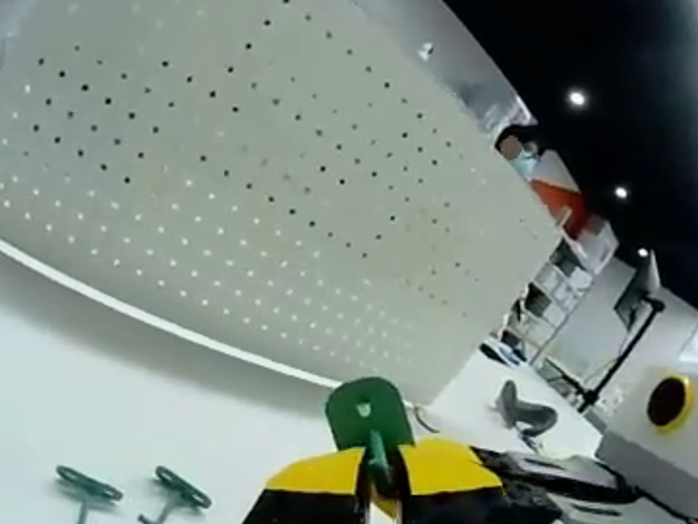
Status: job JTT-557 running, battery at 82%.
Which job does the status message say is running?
Job JTT-557
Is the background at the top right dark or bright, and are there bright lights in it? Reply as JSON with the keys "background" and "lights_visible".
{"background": "dark", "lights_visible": true}
Kindly provide the distance between the pegboard plate at (250, 173) and the surface at (677, 312). In m, please. Return JSON.
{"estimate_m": 6.320}
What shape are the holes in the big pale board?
Small and round
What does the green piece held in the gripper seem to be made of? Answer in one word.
Plastic
